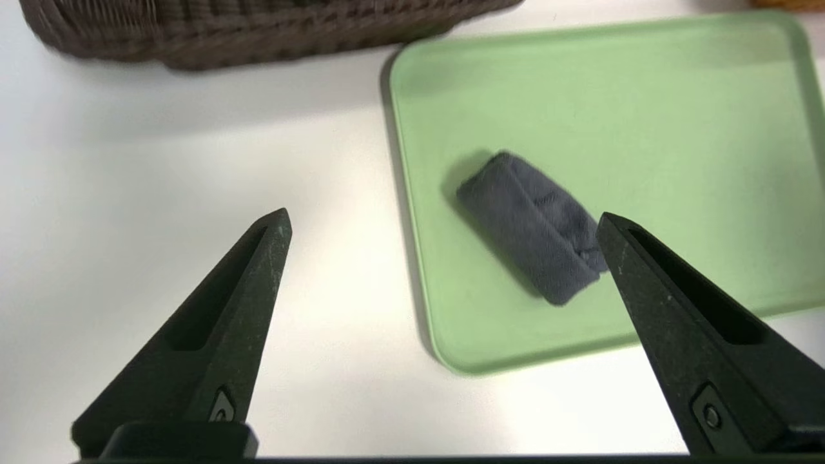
How wide do my fingers need to spread to hold the dark grey-blue cloth at 539,226? In metres, please. Round it. Answer in JSON.
Answer: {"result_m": 0.06}
How long is the dark grey-blue cloth at 539,226 please? In metres, please. Round it. Answer in JSON.
Answer: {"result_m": 0.11}
The green tray at 660,111 or the dark grey-blue cloth at 539,226, farther from camera? Answer in JSON.
Answer: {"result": "green tray"}
